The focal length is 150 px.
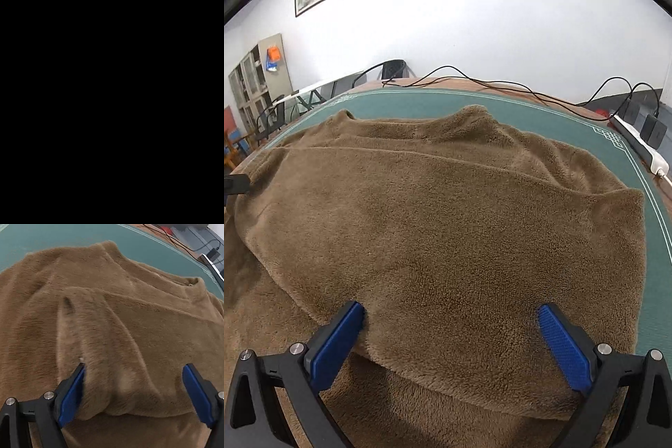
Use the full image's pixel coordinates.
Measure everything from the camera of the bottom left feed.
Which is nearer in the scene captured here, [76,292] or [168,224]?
[76,292]

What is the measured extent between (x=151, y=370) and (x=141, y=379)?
0.025 m

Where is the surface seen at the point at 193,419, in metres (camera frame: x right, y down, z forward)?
(0.091, 0.101, 0.134)

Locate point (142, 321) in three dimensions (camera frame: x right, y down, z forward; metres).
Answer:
(0.033, -0.015, 0.157)

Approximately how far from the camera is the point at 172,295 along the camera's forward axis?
22.2cm

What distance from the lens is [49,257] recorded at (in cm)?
15.5

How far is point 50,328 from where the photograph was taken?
12.3 centimetres

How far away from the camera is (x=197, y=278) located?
269 millimetres

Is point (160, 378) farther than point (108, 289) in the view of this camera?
No

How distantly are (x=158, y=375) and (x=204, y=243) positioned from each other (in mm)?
1931

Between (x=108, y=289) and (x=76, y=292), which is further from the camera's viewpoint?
(x=108, y=289)

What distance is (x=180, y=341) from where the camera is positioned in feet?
0.564

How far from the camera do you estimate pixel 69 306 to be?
128mm

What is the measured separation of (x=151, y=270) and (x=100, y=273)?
0.377 ft

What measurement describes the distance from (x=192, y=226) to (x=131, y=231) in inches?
77.70

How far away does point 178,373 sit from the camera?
0.491 ft

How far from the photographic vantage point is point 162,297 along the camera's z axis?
0.209 meters

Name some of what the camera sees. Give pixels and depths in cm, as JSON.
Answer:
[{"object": "green mat", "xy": [48, 227], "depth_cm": 21.3}, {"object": "brown fleece sweater", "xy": [96, 311], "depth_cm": 13.0}]
